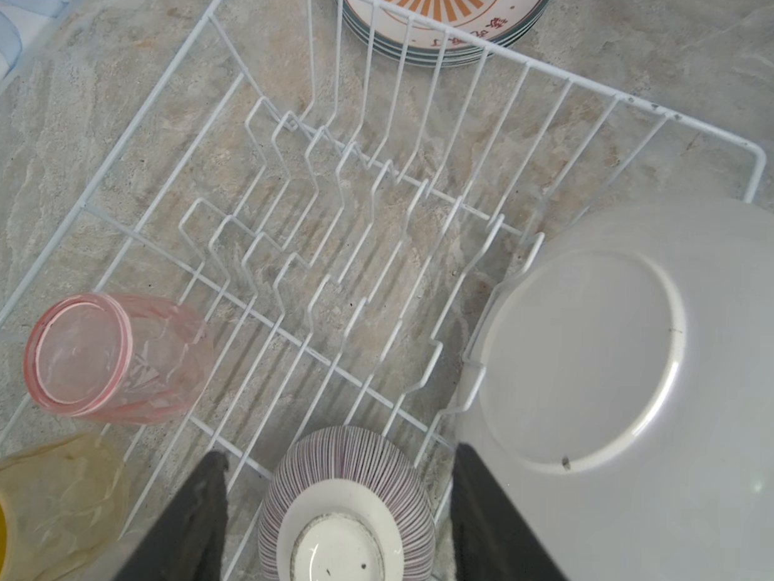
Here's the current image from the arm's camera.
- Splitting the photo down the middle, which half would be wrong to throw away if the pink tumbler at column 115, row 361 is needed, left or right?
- Left
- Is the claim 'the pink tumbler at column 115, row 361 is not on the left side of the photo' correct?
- No
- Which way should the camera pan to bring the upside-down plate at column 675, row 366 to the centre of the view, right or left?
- Right
